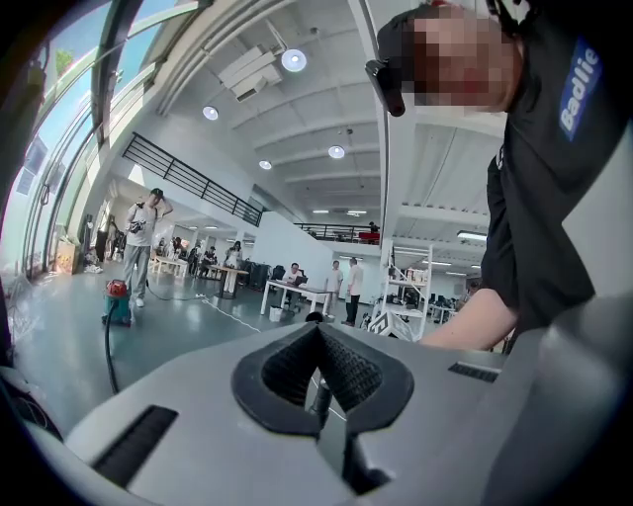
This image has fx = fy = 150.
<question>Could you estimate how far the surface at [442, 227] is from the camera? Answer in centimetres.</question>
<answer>301.3 centimetres</answer>
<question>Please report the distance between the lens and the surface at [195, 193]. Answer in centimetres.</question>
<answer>427.8 centimetres</answer>
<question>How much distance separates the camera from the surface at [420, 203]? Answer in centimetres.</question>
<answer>239.7 centimetres</answer>
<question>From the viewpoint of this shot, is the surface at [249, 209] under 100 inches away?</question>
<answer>nope</answer>
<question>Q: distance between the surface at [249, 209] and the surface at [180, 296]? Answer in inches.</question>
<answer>217.4 inches</answer>
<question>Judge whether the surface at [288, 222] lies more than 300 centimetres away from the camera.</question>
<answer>yep</answer>
